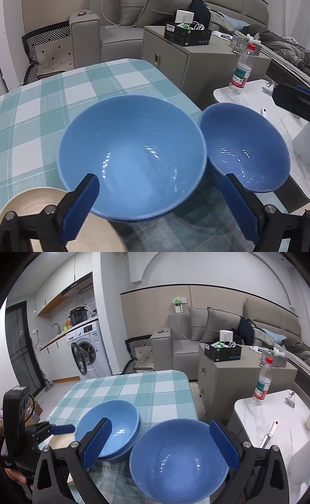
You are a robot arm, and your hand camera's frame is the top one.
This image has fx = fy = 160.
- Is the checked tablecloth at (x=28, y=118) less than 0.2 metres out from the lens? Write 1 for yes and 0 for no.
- 0
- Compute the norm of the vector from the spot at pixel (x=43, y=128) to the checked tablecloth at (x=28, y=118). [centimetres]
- about 6.8 centimetres
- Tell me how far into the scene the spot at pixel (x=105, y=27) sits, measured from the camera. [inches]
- about 46.5 inches
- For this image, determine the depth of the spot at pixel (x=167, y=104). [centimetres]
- about 22.1 centimetres
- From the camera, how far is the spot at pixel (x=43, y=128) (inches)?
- about 11.4 inches
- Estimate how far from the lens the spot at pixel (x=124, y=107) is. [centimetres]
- about 23.3 centimetres
